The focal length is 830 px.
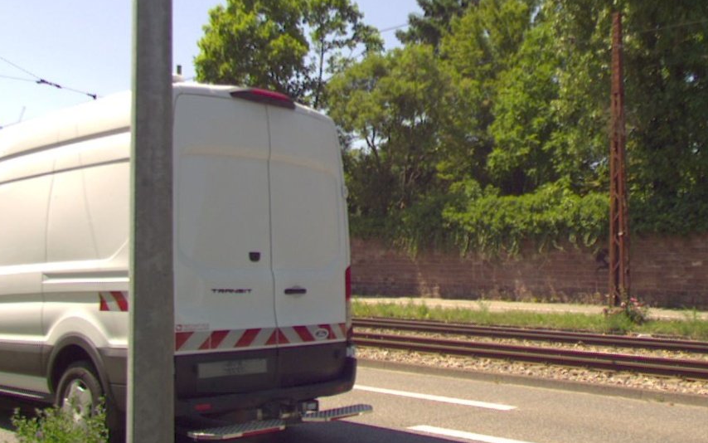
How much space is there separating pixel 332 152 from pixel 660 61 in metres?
21.1

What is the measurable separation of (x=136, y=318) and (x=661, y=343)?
1030 cm

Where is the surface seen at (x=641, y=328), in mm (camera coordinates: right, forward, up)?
(6031, 17056, -2182)

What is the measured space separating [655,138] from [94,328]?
1939cm

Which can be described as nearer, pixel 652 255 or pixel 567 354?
pixel 567 354

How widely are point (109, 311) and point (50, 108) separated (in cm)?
201

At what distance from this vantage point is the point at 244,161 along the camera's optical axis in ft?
16.9

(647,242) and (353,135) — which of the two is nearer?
(353,135)

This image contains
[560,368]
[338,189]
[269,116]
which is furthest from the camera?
[560,368]

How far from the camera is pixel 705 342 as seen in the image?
14.5 meters

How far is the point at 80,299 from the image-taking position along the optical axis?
6.19m

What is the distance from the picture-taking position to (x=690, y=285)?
72.7ft

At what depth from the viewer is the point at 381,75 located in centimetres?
3096

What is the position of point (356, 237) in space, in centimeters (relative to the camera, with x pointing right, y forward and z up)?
(2, 579, -11)

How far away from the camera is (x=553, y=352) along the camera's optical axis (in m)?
11.5

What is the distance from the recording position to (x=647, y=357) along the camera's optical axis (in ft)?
39.5

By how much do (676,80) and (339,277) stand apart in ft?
61.4

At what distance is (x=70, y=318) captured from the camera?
626 centimetres

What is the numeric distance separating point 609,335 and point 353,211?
9.73 m

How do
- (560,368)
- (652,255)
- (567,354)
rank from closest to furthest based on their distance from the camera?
1. (560,368)
2. (567,354)
3. (652,255)

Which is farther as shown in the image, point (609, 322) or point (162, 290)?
point (609, 322)

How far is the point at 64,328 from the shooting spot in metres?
6.37

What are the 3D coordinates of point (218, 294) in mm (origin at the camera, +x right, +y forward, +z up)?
(-832, 5150, -441)
